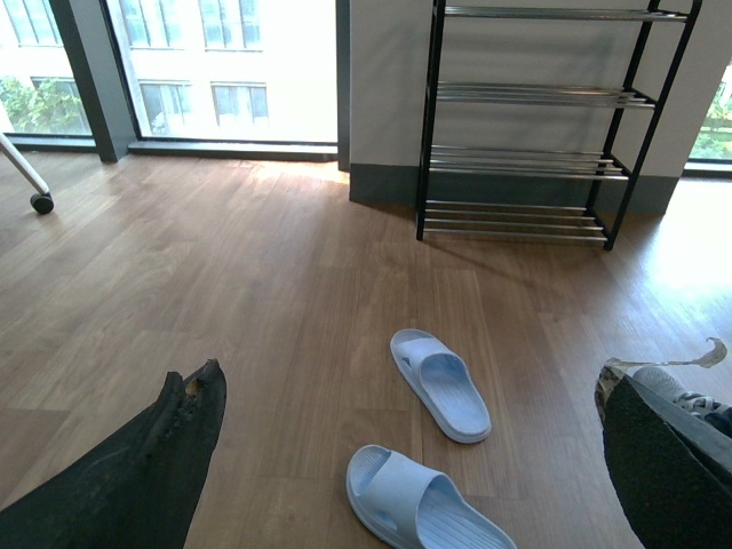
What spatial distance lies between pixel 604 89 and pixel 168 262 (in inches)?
44.79

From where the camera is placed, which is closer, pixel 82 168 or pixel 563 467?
pixel 563 467

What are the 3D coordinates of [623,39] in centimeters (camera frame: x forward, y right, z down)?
(102.9, 58.7, -55.0)

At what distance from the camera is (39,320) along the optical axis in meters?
0.920

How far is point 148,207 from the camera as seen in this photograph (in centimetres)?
138.2

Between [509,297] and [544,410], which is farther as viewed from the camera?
[509,297]

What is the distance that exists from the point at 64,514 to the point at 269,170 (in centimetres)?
166.8

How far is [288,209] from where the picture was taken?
1354 millimetres

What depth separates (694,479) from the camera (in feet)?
0.238

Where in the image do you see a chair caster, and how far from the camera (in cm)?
(42, 205), 136.5 cm

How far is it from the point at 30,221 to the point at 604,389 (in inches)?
63.39

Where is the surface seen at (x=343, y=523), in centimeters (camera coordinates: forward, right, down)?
(58.4, -2.9, 31.2)

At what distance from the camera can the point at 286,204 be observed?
139.5cm

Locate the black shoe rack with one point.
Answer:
(520, 127)

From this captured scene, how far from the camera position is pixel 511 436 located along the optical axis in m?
0.687

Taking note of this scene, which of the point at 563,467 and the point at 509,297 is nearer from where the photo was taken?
the point at 563,467

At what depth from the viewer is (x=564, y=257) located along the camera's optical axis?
43.54 inches

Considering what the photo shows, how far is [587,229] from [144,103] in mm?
1662

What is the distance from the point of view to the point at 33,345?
2.805 ft
